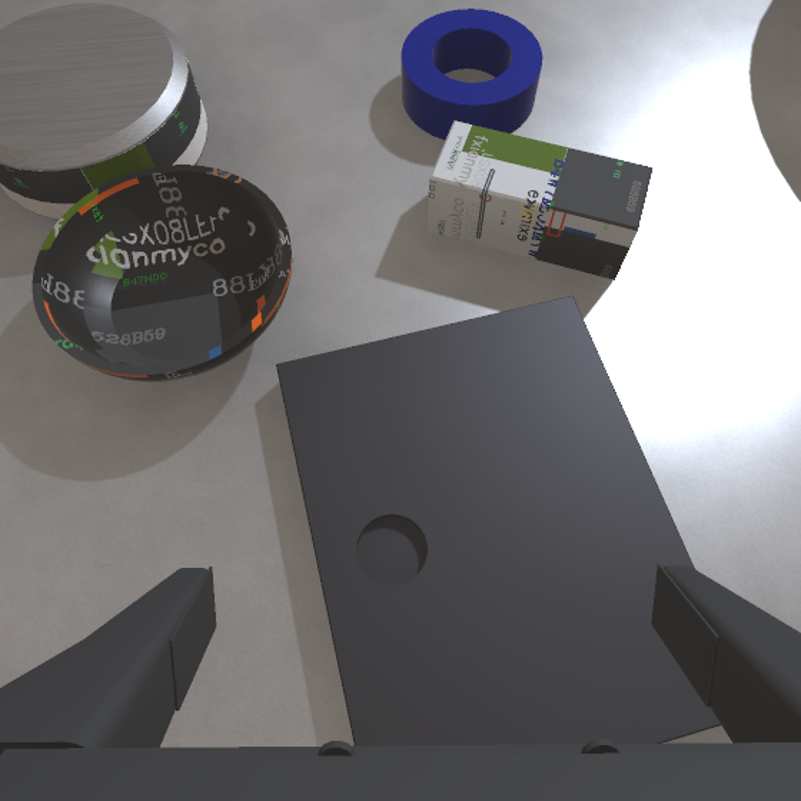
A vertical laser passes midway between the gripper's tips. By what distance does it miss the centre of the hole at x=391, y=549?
roughly 0.8 inches
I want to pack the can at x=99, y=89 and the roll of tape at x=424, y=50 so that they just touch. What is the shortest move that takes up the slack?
roughly 3.2 inches
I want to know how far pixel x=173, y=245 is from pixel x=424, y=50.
roughly 5.0 inches
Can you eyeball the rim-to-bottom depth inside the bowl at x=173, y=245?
roughly 0.8 inches
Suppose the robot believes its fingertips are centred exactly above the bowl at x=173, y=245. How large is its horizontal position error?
roughly 5.4 inches
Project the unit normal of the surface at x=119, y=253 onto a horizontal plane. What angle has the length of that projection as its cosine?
roughly 48°
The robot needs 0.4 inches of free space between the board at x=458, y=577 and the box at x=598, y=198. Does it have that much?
yes
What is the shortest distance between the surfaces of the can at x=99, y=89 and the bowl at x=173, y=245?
roughly 0.3 inches
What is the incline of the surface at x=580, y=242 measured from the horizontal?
roughly 90°
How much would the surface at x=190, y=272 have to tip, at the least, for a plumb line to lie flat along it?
roughly 90°
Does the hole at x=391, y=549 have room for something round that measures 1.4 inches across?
no
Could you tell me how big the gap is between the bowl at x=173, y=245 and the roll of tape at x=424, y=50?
roughly 3.2 inches
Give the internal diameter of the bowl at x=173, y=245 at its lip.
roughly 3.0 inches
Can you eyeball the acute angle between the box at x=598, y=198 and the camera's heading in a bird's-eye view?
roughly 70°
